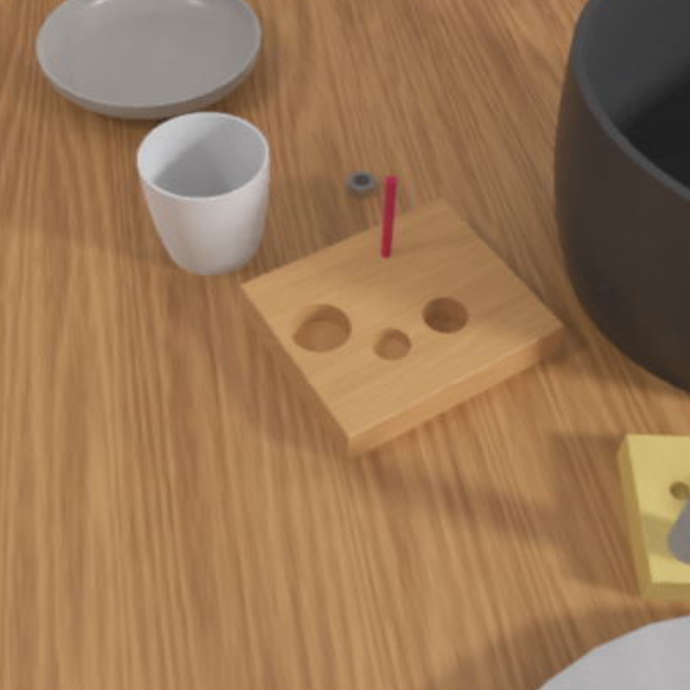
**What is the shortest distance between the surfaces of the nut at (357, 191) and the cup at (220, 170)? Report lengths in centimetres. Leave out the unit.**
4.8

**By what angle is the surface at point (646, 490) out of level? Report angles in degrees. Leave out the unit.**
1

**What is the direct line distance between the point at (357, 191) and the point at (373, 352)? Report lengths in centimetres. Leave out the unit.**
11.0

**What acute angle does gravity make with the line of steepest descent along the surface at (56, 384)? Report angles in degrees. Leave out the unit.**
90

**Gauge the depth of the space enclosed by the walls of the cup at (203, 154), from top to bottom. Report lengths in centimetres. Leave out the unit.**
5.2

